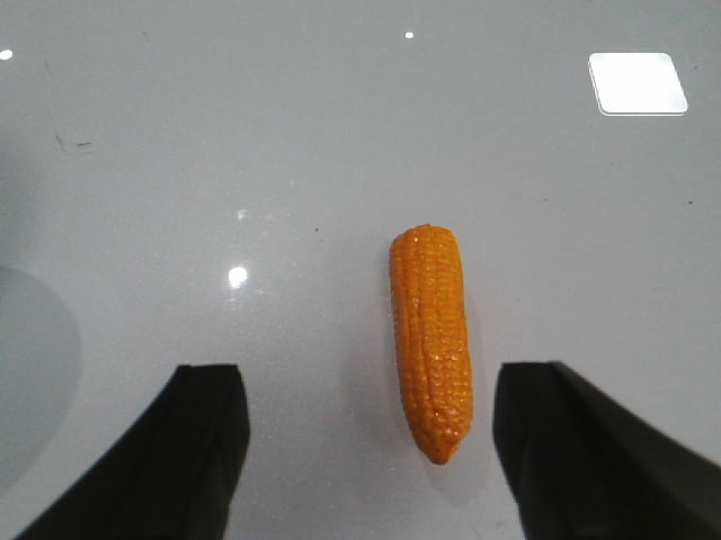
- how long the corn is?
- approx. 0.134 m
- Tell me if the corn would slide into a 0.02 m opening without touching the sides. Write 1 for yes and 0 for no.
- 0
